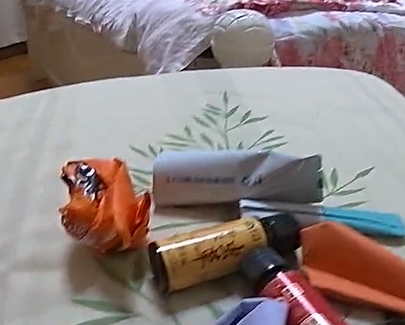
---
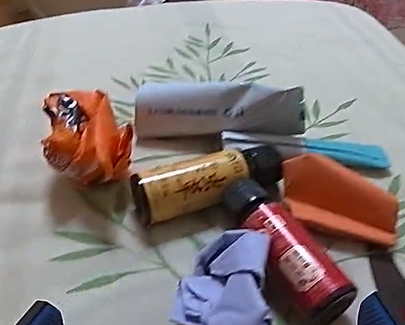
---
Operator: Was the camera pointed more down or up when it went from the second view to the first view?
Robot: Up
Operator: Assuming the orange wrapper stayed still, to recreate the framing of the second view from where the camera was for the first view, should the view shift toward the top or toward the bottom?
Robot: Toward the bottom
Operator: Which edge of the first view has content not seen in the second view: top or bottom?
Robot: Top
